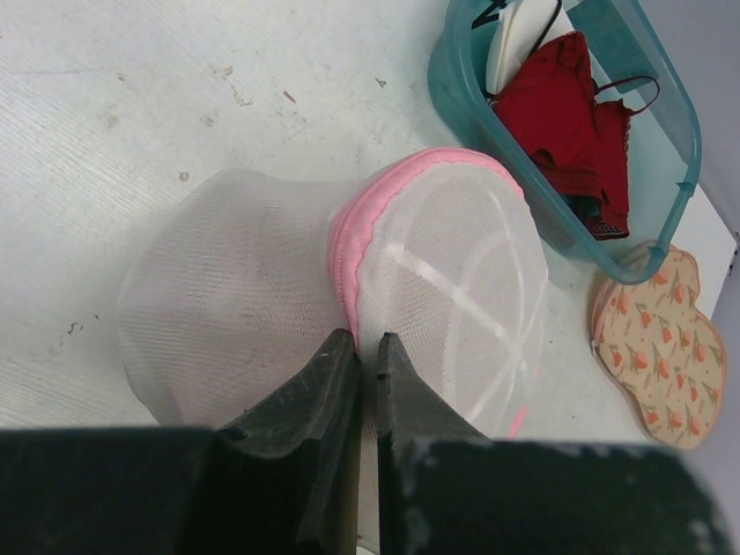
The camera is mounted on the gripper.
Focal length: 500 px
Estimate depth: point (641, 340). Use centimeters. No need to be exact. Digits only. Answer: 63
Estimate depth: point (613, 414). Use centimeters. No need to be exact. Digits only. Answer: 65
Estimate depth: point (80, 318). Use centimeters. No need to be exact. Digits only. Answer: 34
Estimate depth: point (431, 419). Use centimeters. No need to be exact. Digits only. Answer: 8
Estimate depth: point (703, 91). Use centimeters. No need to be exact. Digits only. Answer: 64
